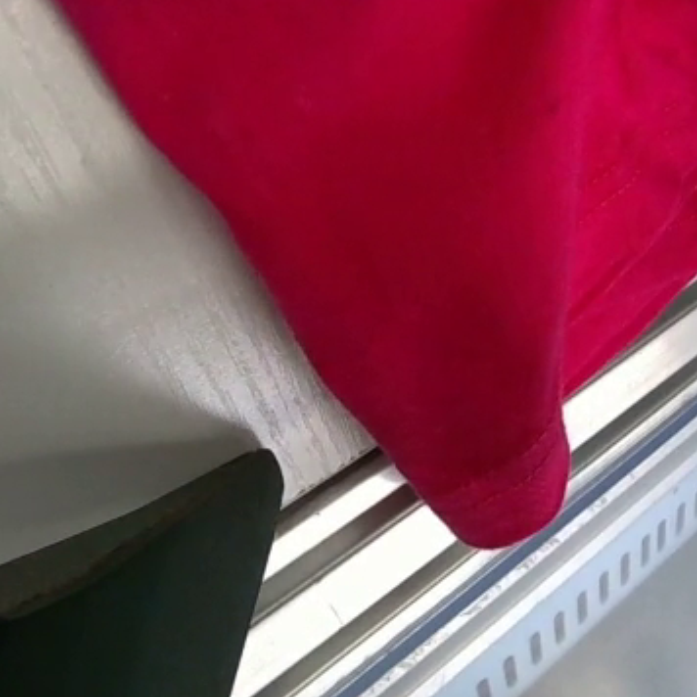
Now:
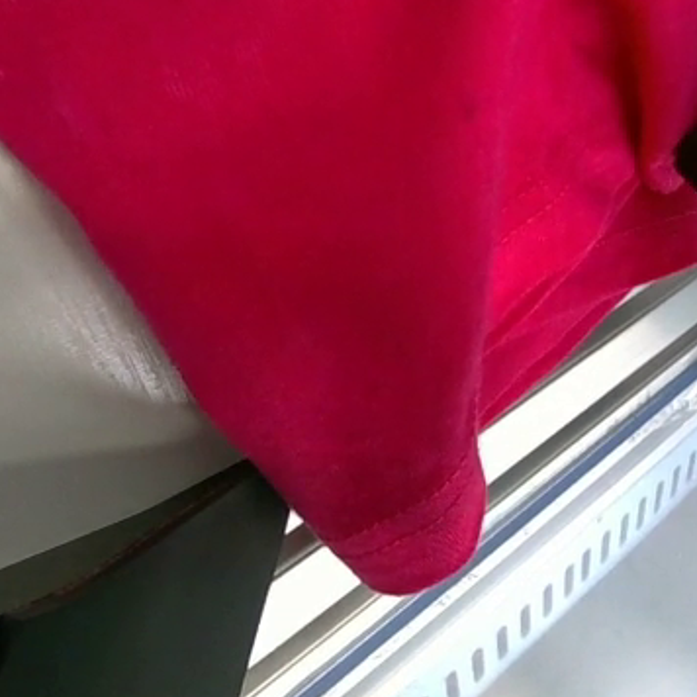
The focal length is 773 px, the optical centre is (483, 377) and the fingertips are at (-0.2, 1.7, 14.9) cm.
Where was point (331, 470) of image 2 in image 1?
[432, 431]
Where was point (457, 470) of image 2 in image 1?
[544, 432]
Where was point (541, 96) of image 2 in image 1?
[614, 92]
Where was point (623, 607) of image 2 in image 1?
out of view
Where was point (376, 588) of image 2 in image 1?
[471, 543]
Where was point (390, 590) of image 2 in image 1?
[484, 544]
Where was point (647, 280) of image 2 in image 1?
out of view
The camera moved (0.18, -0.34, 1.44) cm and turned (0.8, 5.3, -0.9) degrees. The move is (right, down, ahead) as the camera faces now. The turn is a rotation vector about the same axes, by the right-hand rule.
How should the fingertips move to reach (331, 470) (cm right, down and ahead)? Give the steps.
Match in image 1: (432, 431)
Lens distortion: small
Without the rotation = (432, 431) rotated by (-0.8, -5.3, 0.9) degrees = (359, 441)
Parallax in y = 441 − 470 = -29 px
Pixels from centre = 441 − 377 = 64 px
Depth = (focal length × move down − pixels from centre × move ahead) ÷ parallax = (773 × (-0.34) − 64 × 1.44) ÷ (-29) = (-262.82 − 92.16) ÷ (-29) = -354.98 ÷ (-29) = 12.2 cm
Right of the camera = (x − centre x) × depth ÷ focal length = (331 − 483) × 12.2 ÷ 773 = -2.4 cm
Down from the camera = (y − centre y) × depth ÷ focal length = (470 − 377) × 12.2 ÷ 773 = 1.5 cm
From the fingertips = (right, down, depth) − fingertips = (-2.4, 1.5, 12.2) − (-0.2, 1.7, 14.9) = (-2.2, -0.2, -2.7) cm
If I closed now, would that point be between the fingertips? no
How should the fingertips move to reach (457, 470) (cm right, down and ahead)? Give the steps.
Match in image 1: (544, 432)
Lens distortion: small
Without the rotation = (544, 432) rotated by (-0.8, -5.3, 0.9) degrees = (471, 443)
Parallax in y = 443 − 470 = -27 px
Pixels from centre = 443 − 377 = 66 px
Depth = (focal length × move down − pixels from centre × move ahead) ÷ parallax = (773 × (-0.34) − 66 × 1.44) ÷ (-27) = (-262.82 − 95.04) ÷ (-27) = -357.86 ÷ (-27) = 13.3 cm
Right of the camera = (x − centre x) × depth ÷ focal length = (457 − 483) × 13.3 ÷ 773 = -0.4 cm
Down from the camera = (y − centre y) × depth ÷ focal length = (470 − 377) × 13.3 ÷ 773 = 1.6 cm
From the fingertips = (right, down, depth) − fingertips = (-0.4, 1.6, 13.3) − (-0.2, 1.7, 14.9) = (-0.2, -0.1, -1.6) cm
If I closed now, would that point be between the fingertips? maybe
